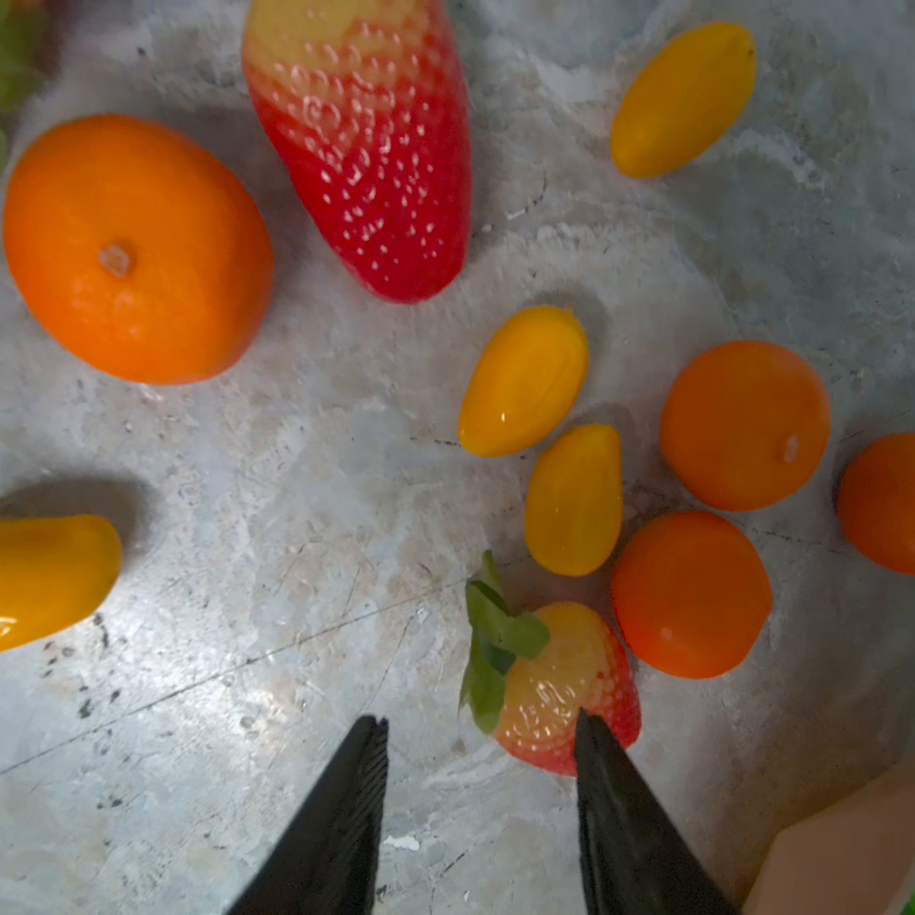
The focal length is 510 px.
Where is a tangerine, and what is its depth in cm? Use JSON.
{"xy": [137, 242], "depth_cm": 8.4}
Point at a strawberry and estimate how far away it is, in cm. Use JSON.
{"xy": [356, 84], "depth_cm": 8.9}
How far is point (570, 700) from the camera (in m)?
0.124
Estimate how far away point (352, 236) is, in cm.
10.2
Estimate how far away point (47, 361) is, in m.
0.109
